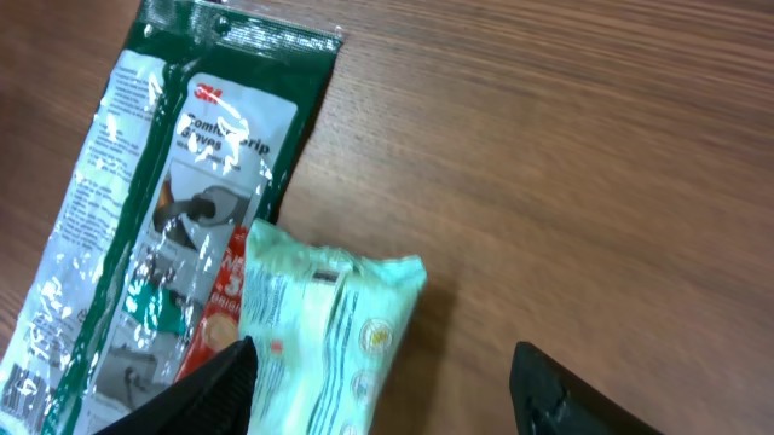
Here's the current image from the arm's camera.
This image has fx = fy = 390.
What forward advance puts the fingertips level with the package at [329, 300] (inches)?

1.9 inches

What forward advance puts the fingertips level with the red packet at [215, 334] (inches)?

2.9 inches

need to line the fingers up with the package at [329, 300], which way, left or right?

left

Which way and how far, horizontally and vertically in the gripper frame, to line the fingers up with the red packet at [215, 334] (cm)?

left 8.0 centimetres, then down 5.7 centimetres

